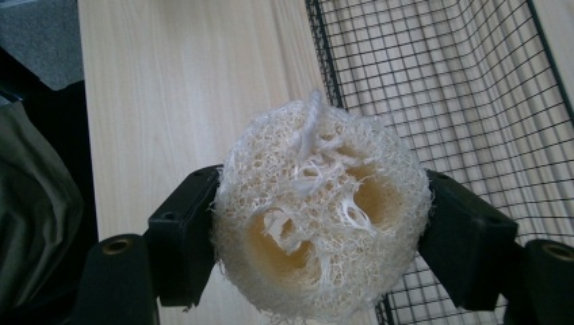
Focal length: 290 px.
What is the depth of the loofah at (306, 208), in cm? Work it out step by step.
Real span: about 5.0 cm
Edges: (222, 175), (415, 252)
Span in the image = sqrt((415 - 222)^2 + (252 - 175)^2) = 208 px
Depth = focal length * real span / span in the image = 290 * 5.0 / 208 = 7.0 cm
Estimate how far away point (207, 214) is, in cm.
7.5
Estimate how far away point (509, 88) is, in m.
0.271
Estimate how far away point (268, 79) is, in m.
0.292
